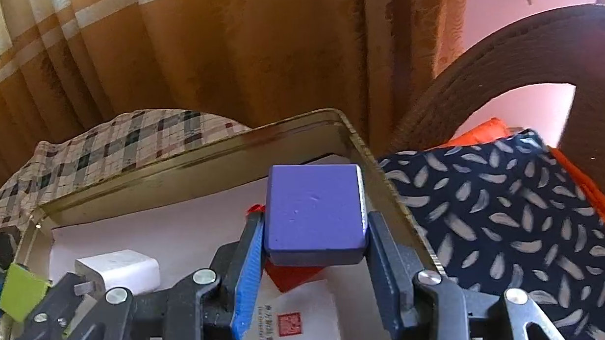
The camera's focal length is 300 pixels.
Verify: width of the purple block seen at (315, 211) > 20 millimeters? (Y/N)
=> Y
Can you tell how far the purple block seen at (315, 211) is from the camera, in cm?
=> About 11.2 centimeters
